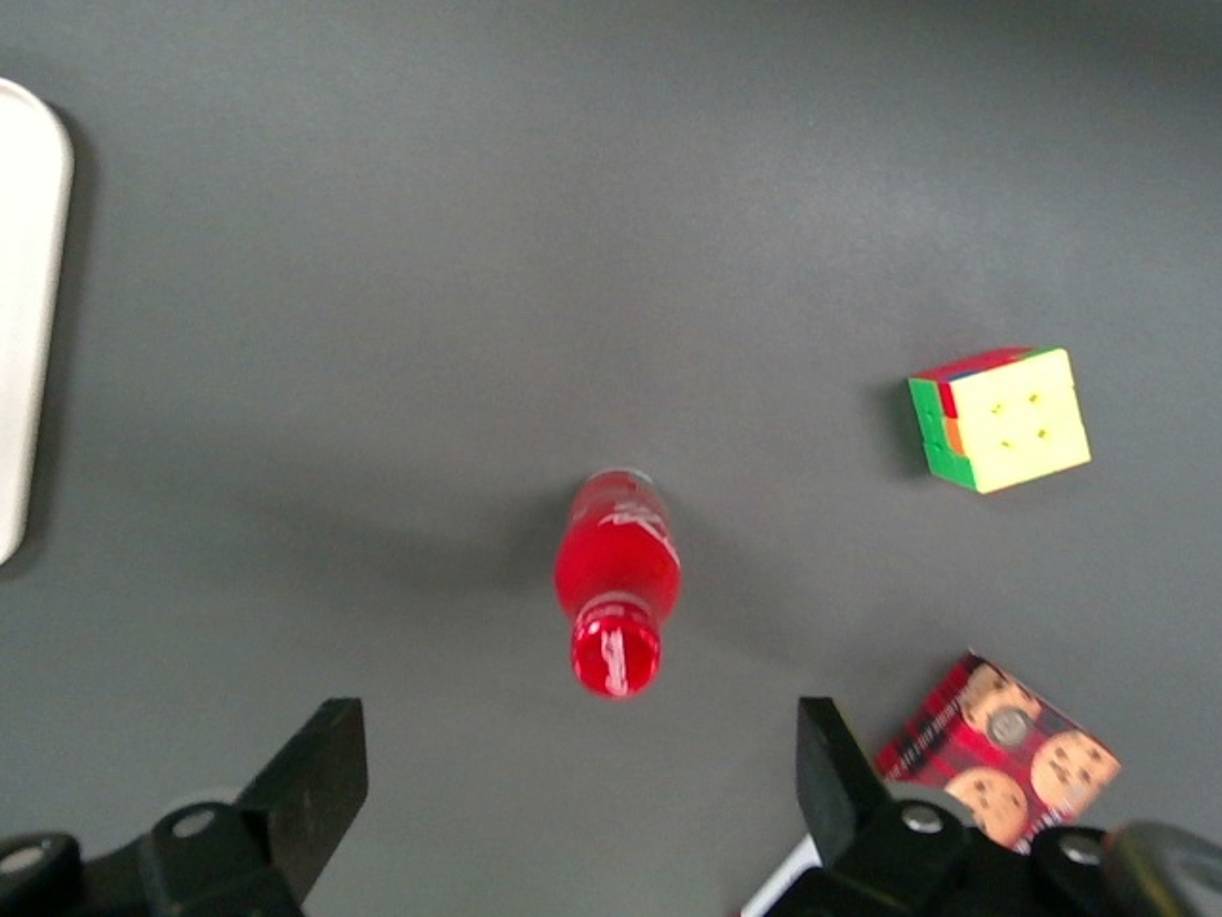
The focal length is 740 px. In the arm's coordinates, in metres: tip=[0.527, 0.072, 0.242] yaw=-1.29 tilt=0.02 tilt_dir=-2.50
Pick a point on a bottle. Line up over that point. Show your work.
Bottle: pixel (617, 562)
Spot straight below the gripper: (593, 551)
Gap right in the picture ≈ 0.010 m
Gap up in the picture ≈ -0.003 m
Picture right, in the arm's axes = (cos(yaw), sin(yaw)) = (cos(-1.29), sin(-1.29)) = (0.277, -0.961)
Picture up, in the arm's axes = (-sin(yaw), cos(yaw)) = (0.961, 0.277)
Move = gap right × picture right + gap up × picture up = 0.010 × (0.277, -0.961) + (-0.003) × (0.961, 0.277) = (0.000, -0.010) m
Goal = tip + move = (0.527, 0.072) + (0.000, -0.010) = (0.527, 0.062) m
Distance to move = √(0.000² + (-0.010)²) = 0.010 m
Lined up to begin with (within 0.02 m)? 0.010 < 0.02, so yes
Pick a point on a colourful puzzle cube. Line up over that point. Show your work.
Colourful puzzle cube: pixel (999, 415)
Spot straight below the gripper: (593, 551)
Gap right in the picture ≈ 0.192 m
Gap up in the picture ≈ 0.039 m
Picture right, in the arm's axes = (cos(yaw), sin(yaw)) = (cos(-1.29), sin(-1.29)) = (0.277, -0.961)
Picture up, in the arm's axes = (-sin(yaw), cos(yaw)) = (0.961, 0.277)
Move = gap right × picture right + gap up × picture up = 0.192 × (0.277, -0.961) + 0.039 × (0.961, 0.277) = (0.091, -0.174) m
Goal = tip + move = (0.527, 0.072) + (0.091, -0.174) = (0.618, -0.102) m
Distance to move = √(0.091² + (-0.174)²) = 0.196 m
Lined up to begin with (within 0.02 m)? 0.196 ≥ 0.02, so no
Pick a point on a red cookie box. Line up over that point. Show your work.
Red cookie box: pixel (986, 740)
Spot straight below the gripper: (593, 551)
Gap right in the picture ≈ 0.204 m
Gap up in the picture ≈ -0.138 m
Picture right, in the arm's axes = (cos(yaw), sin(yaw)) = (cos(-1.29), sin(-1.29)) = (0.277, -0.961)
Picture up, in the arm's axes = (-sin(yaw), cos(yaw)) = (0.961, 0.277)
Move = gap right × picture right + gap up × picture up = 0.204 × (0.277, -0.961) + (-0.138) × (0.961, 0.277) = (-0.076, -0.234) m
Goal = tip + move = (0.527, 0.072) + (-0.076, -0.234) = (0.451, -0.162) m
Distance to move = √((-0.076)² + (-0.234)²) = 0.246 m
Lined up to begin with (within 0.02 m)? 0.246 ≥ 0.02, so no
